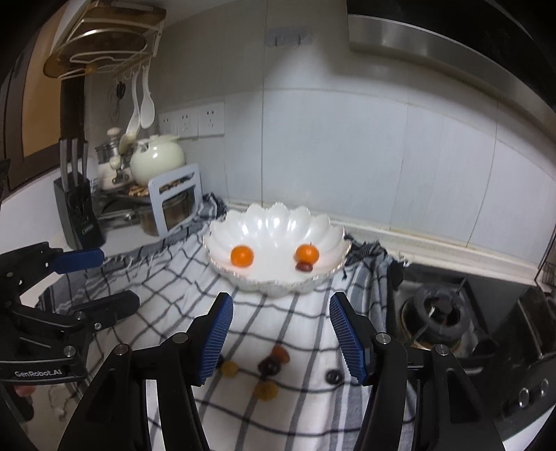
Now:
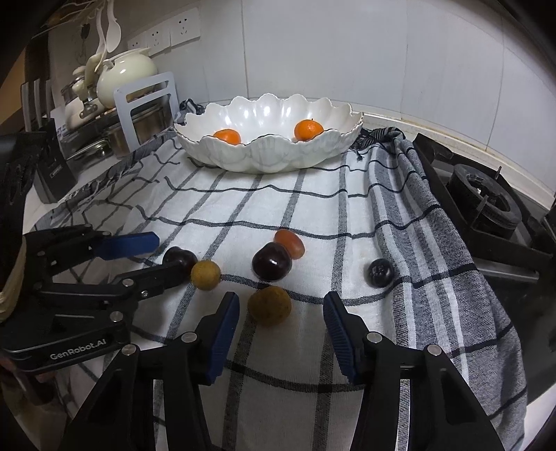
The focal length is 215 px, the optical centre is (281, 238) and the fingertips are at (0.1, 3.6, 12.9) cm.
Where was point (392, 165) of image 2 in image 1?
[368, 285]
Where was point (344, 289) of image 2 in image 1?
[310, 384]
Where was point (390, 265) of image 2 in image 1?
[340, 373]
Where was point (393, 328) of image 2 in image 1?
[333, 408]
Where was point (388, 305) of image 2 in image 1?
[334, 395]
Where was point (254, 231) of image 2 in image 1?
[259, 342]
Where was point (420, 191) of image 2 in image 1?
[376, 321]
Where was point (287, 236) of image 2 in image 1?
[280, 351]
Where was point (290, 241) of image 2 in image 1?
[281, 355]
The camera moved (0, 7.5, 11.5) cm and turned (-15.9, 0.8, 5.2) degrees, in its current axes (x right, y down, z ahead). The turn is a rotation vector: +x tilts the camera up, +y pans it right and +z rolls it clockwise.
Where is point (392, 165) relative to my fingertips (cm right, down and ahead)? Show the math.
Same point in image 1: (368, 285)
Lens distortion: too large to triangulate
Depth by eye ≈ 27.5 cm
Right of the camera ≈ 16.5 cm
Down from the camera ≈ -10.9 cm
From the fingertips = (right, down, depth) - fingertips = (16.5, -10.9, 27.5) - (0.1, 3.6, 12.9) = (16.4, -14.5, 14.6) cm
Between the fingers? no
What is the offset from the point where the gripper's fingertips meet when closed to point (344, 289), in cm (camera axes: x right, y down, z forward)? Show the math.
Same point in image 1: (310, 384)
Lens distortion: too large to triangulate
Depth by eye ≈ 15.4 cm
Right of the camera ≈ 4.8 cm
Down from the camera ≈ 3.9 cm
From the fingertips = (right, down, depth) - fingertips = (4.8, 3.9, 15.4) - (0.1, 3.6, 12.9) = (4.7, 0.3, 2.5) cm
Between the fingers? no
